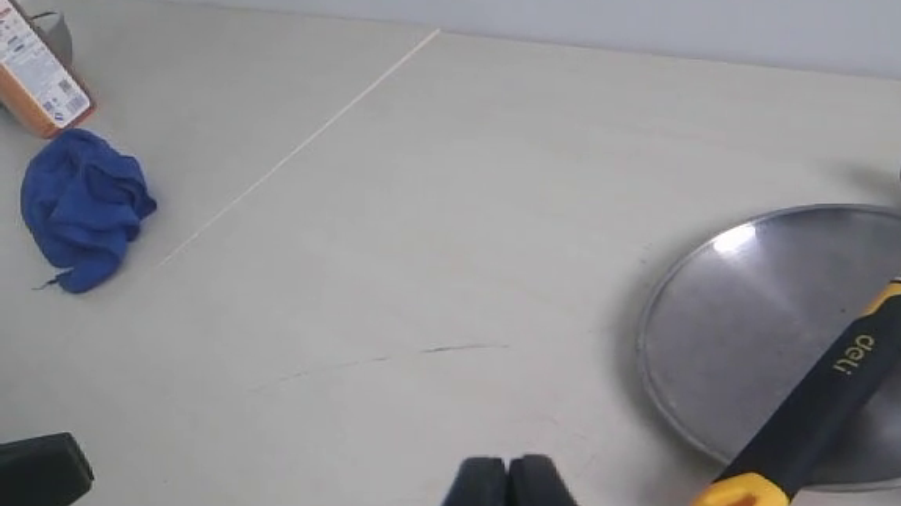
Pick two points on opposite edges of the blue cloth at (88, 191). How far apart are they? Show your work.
True size ≈ 13.0 cm
Opposite edges: (47, 257), (114, 151)
Apparent size = √((114 - 47)² + (257 - 151)²) = 125 px
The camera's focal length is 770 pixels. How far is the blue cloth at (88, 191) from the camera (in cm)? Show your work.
Distance = focal length · true size / apparent size = 770 · 13.0 / 125 = 80.1 cm
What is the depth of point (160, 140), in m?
0.955
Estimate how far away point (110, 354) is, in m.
0.673
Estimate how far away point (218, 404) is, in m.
0.579
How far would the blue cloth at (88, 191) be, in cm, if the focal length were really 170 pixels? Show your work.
Distance = focal length · true size / apparent size = 170 · 13.0 / 125 = 17.7 cm
